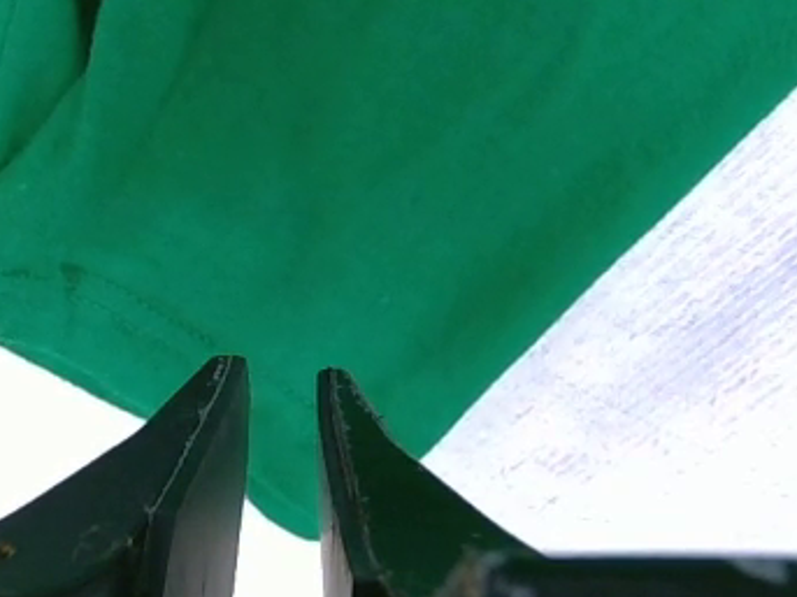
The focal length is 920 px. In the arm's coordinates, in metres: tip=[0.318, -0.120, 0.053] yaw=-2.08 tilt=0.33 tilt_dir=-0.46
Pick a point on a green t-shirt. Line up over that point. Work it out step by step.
Green t-shirt: at (119, 49)
Where the gripper would land: (289, 273)
Gap right in the image ~ -0.025 m
Gap up in the image ~ 0.049 m
Image right, in the arm's axes = (cos(yaw), sin(yaw)) = (cos(-2.08), sin(-2.08)) = (-0.487, -0.873)
Image up, in the arm's axes = (-sin(yaw), cos(yaw)) = (0.873, -0.487)
Move = gap right * image right + gap up * image up = -0.025 * (-0.487, -0.873) + 0.049 * (0.873, -0.487) = (0.055, -0.002) m
New position = tip + move = (0.318, -0.120) + (0.055, -0.002) = (0.373, -0.122) m
Length of the move = sqrt(0.055**2 + (-0.002)**2) = 0.055 m
Already lined up (within 0.02 m)? 0.055 >= 0.02, so no
